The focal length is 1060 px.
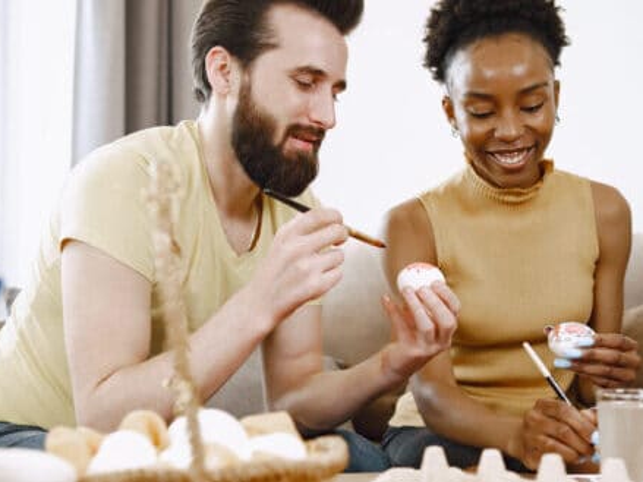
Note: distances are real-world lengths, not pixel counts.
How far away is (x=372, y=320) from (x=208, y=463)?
1.86 m

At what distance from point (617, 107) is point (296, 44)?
127cm

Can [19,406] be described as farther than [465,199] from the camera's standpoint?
No

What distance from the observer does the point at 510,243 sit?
1.98m

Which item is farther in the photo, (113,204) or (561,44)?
(561,44)

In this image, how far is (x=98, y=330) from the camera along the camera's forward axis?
1.41m

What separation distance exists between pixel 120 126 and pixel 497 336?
1.64m

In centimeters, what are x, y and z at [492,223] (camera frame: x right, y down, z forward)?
(32, -3, 199)

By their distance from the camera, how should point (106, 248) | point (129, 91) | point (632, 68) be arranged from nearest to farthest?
point (106, 248) → point (632, 68) → point (129, 91)

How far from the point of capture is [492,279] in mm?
1958

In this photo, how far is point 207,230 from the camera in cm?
165

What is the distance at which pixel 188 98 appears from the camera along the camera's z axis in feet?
11.2

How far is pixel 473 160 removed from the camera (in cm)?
197

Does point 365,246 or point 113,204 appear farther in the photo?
point 365,246

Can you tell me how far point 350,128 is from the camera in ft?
10.5

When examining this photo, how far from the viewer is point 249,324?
1.39 meters

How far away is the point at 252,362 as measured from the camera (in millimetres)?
2310

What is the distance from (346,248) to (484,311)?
781mm

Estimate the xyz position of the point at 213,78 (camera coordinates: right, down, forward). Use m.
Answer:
(-0.18, -0.27, 1.76)

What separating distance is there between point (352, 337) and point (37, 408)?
1040 millimetres

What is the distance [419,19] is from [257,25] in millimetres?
1417

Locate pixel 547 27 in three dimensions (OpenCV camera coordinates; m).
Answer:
(0.42, -0.40, 1.98)

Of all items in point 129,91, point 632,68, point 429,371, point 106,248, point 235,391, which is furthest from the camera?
point 129,91
